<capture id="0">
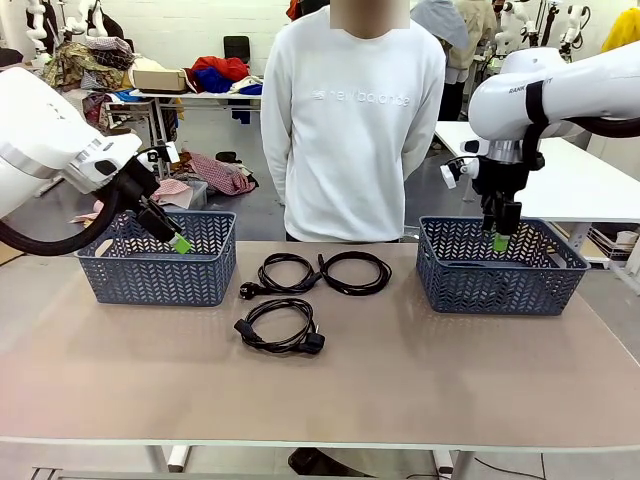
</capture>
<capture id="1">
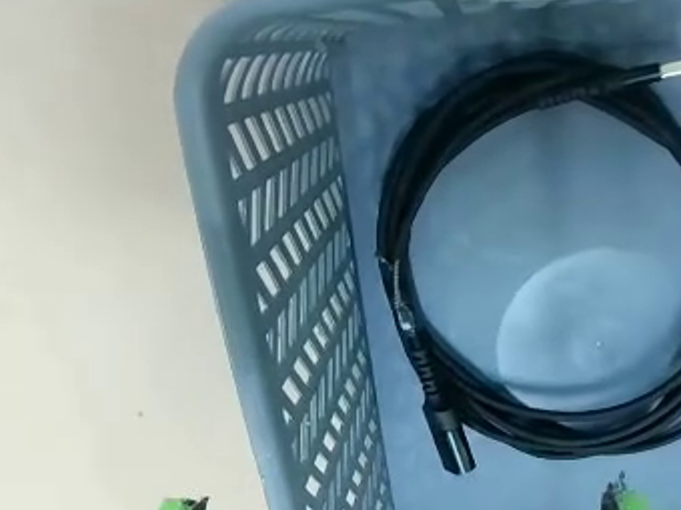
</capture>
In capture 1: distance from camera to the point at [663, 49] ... 24.8 centimetres.
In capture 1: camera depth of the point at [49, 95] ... 30.0 centimetres.
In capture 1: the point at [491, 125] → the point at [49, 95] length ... 19.1 centimetres.
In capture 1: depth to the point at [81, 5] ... 28.4 centimetres.
